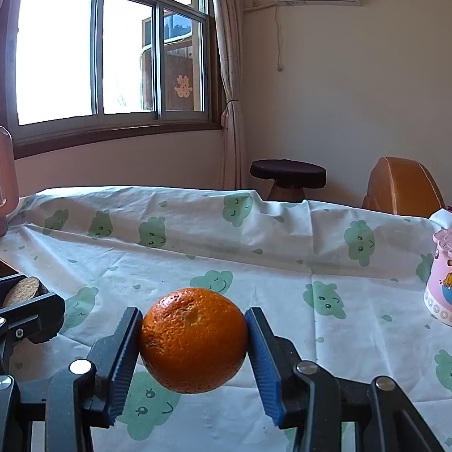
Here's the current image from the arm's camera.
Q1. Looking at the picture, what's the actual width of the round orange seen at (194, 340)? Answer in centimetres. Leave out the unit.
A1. 4.3

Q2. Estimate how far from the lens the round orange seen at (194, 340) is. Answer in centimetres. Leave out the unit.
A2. 9.5

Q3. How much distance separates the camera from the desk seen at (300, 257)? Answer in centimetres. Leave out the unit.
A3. 32.5

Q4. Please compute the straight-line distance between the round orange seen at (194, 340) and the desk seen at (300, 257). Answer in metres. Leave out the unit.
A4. 0.268

